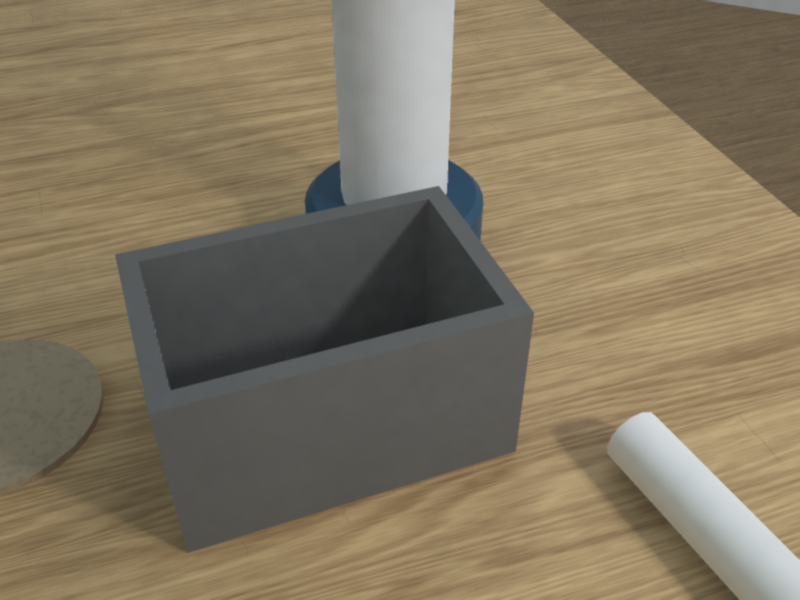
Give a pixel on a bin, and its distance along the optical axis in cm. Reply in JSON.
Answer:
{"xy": [334, 398], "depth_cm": 30.4}

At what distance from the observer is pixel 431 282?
1.290ft

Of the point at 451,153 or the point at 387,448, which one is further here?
the point at 451,153

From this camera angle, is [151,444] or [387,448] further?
[151,444]

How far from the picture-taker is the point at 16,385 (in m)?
0.389

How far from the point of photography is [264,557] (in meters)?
0.326

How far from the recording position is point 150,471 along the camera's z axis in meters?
0.357

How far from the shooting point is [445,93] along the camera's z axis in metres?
0.402

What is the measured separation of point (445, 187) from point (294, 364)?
7.12 inches

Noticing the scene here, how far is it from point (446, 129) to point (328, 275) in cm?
10.0

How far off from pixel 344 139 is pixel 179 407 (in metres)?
0.183

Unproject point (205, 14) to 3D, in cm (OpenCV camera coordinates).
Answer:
(-16.1, -23.6, 71.6)

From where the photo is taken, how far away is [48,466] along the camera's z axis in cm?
35.4

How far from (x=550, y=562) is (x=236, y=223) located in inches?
10.41

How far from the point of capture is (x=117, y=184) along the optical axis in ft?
1.710

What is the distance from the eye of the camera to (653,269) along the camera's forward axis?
45.8 centimetres

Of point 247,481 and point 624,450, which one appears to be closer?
point 247,481

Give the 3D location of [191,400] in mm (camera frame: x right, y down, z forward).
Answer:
(-68, 33, 281)
